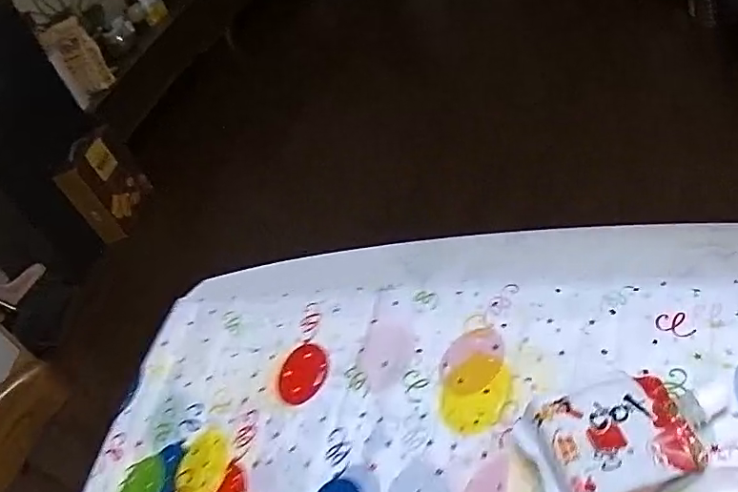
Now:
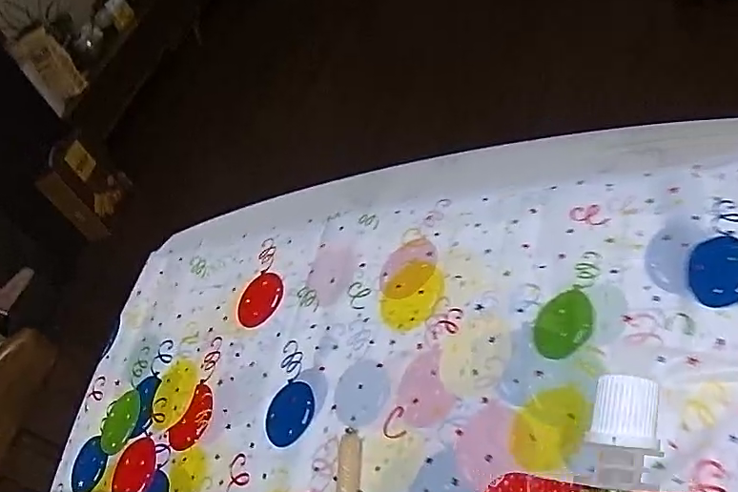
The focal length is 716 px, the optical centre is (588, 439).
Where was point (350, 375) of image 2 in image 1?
[405, 478]
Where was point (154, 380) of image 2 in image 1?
[180, 449]
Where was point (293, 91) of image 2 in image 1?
[323, 109]
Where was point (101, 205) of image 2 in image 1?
[119, 206]
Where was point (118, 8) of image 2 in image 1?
[152, 4]
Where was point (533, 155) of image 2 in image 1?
[611, 245]
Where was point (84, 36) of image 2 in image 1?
[115, 30]
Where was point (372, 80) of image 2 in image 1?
[405, 106]
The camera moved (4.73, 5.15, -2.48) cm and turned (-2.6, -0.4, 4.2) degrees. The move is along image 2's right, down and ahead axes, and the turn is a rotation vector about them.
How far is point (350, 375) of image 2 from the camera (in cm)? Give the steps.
Match in image 1: (405, 478)
Lens distortion: too large to triangulate
Estimated depth ≈ 42.3 cm
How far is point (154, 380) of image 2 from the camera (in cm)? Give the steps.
Match in image 1: (180, 449)
Lens distortion: too large to triangulate
Estimated depth ≈ 46.5 cm
